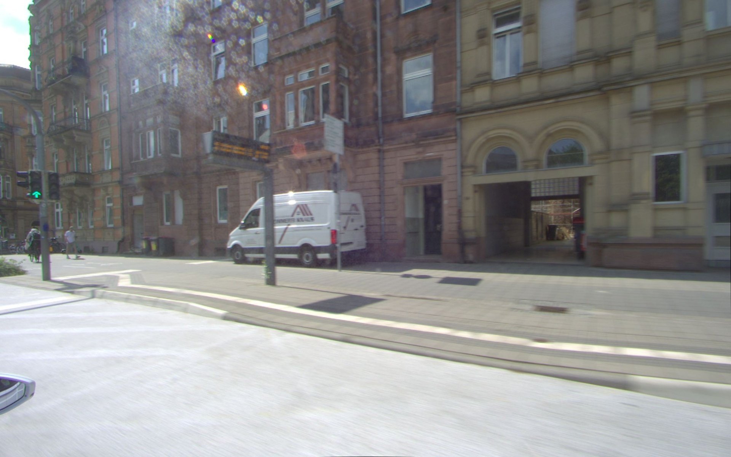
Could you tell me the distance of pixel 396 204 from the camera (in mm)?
13847

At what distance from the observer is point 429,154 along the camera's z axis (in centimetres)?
1317

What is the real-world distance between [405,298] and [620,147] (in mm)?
7431

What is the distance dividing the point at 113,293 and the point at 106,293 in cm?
22

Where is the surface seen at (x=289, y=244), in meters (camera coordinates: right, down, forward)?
(-2.68, 0.31, 13.13)

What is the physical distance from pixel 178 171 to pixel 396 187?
12.7m

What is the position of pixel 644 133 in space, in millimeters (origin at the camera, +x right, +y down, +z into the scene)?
(7186, -2535, 9641)

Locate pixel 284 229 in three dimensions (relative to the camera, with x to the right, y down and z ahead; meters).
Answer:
(-2.87, -0.19, 13.22)

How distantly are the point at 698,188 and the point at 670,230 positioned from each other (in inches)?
44.0

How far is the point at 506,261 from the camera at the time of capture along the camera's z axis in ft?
42.6

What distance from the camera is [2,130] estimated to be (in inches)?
1487

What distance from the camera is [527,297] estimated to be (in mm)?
7328

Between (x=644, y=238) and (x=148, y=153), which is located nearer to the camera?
(x=644, y=238)

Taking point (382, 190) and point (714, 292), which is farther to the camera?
point (382, 190)

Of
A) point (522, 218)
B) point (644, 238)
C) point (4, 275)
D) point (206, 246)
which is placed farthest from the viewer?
point (522, 218)

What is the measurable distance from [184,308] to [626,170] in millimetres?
11085

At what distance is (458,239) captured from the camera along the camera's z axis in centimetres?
1255

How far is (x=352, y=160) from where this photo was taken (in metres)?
14.3

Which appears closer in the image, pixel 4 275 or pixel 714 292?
pixel 714 292

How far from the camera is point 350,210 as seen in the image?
12.8 m

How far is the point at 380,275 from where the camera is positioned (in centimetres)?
1059

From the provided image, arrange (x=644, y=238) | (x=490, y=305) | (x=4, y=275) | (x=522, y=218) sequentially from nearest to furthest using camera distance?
(x=490, y=305), (x=644, y=238), (x=4, y=275), (x=522, y=218)

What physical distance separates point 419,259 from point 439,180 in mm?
2759
